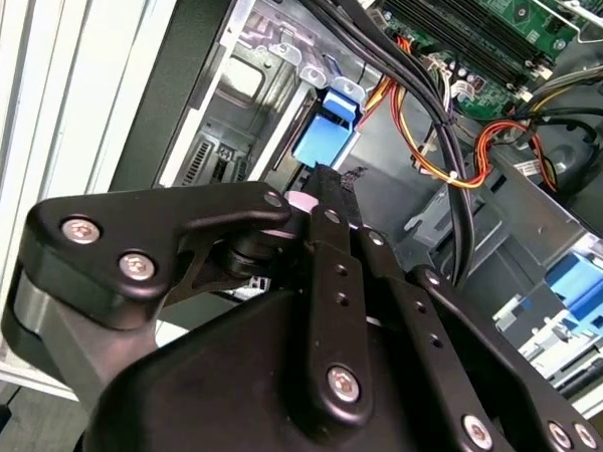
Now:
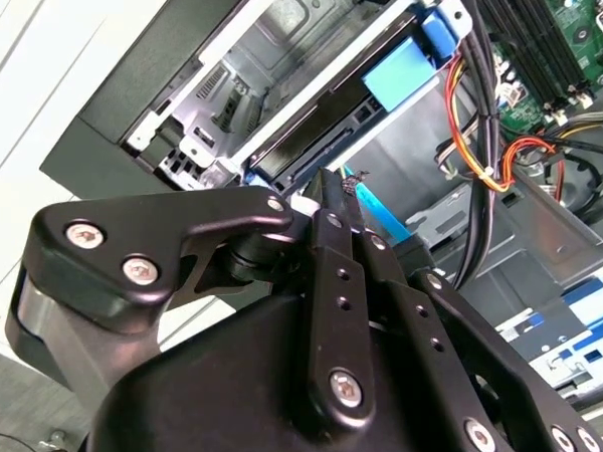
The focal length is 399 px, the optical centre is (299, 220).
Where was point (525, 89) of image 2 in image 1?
[482, 79]
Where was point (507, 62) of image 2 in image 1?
[453, 62]
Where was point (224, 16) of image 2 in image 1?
[164, 153]
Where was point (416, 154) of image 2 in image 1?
[403, 160]
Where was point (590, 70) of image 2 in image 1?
[542, 41]
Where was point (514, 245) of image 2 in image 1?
[503, 231]
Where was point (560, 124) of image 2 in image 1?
[526, 100]
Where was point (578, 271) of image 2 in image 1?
[556, 250]
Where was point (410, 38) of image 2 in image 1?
[318, 115]
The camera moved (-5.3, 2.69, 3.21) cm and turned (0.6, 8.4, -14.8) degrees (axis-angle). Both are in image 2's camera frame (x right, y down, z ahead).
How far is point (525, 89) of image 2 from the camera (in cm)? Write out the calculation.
Same point in image 1: (482, 79)
Lens distortion: small
With the camera's turn undone = (482, 79) rotated by (-0.6, -8.4, 14.8) degrees = (442, 133)
Shift in x = 442 − 525 = -83 px
Pixels from centre = 442 − 299 = 143 px
Depth = (focal length × move right − pixels from centre × move ahead) / shift = (399 × (-5.3) − 143 × 3.21) / (-83) = (-2114.7 − 459.03) / (-83) = -2573.73 / (-83) = 31.0 cm
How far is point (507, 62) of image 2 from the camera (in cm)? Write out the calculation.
Same point in image 1: (453, 62)
Lens distortion: small
With the camera's turn undone = (453, 62) rotated by (-0.6, -8.4, 14.8) degrees = (421, 109)
Shift in x = 421 − 507 = -86 px
Pixels from centre = 421 − 299 = 122 px
Depth = (focal length × move right − pixels from centre × move ahead) / shift = (399 × (-5.3) − 122 × 3.21) / (-86) = (-2114.7 − 391.62) / (-86) = -2506.32 / (-86) = 29.1 cm
